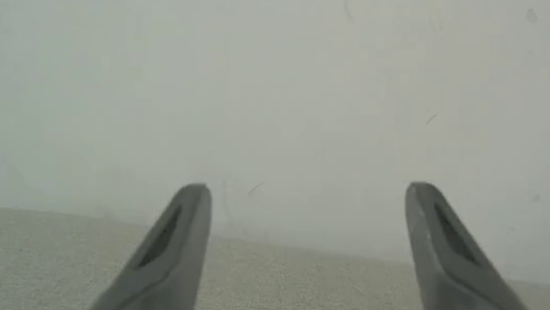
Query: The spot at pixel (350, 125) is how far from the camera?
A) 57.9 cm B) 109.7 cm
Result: A)
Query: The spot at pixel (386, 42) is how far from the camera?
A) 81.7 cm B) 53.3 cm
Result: B)
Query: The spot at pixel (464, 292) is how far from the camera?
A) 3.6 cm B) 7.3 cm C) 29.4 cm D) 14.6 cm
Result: B)
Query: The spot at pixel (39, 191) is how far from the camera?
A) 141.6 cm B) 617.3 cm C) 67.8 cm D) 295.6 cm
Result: C)
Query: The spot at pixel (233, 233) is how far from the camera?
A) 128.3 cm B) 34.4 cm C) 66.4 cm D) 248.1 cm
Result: C)
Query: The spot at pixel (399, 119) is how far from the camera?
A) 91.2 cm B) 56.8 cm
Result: B)
